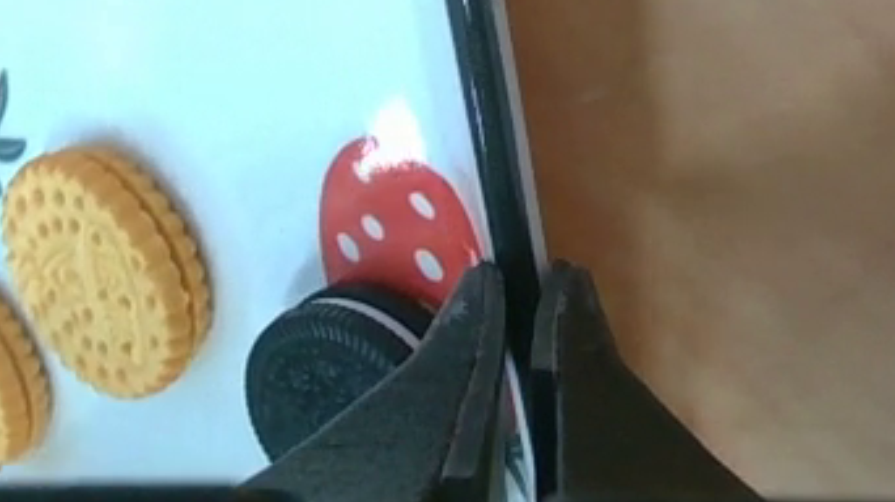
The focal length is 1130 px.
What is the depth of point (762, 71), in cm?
14.7
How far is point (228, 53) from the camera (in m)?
0.175
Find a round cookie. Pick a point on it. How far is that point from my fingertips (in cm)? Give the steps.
Where the fingertips would meet: at (532, 293), depth ≈ 14.9 cm
Round cookie: at (100, 244), depth ≈ 19.0 cm
Forward = object depth - fingertip depth = 19.0 - 14.9 = 4.1 cm
Right of the fingertips ≈ -7.5 cm
Down from the fingertips ≈ -0.3 cm
Total distance = √(forward² + right² + down²) = √(4.1² + (-7.5)² + (-0.3)²) = 8.6 cm
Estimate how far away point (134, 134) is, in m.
0.192
